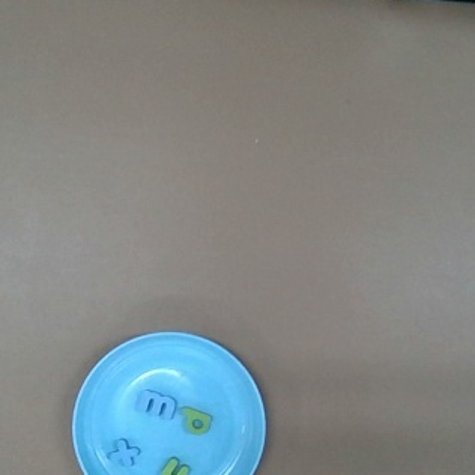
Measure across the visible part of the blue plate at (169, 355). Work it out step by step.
Actual size: about 20.2 cm
Edge pixels: (72, 428), (266, 428)
Size in pixels = 266 - 72 = 194 px
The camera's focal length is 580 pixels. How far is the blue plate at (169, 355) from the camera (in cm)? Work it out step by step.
Distance from the camera = focal length * actual size / size in pixels = 580 * 20.2 / 194 = 60.4 cm
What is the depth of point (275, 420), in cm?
63.4
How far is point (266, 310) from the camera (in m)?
0.635
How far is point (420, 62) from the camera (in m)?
0.646
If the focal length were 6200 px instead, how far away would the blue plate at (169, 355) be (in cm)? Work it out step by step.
Distance from the camera = focal length * actual size / size in pixels = 6200 * 20.2 / 194 = 645.6 cm
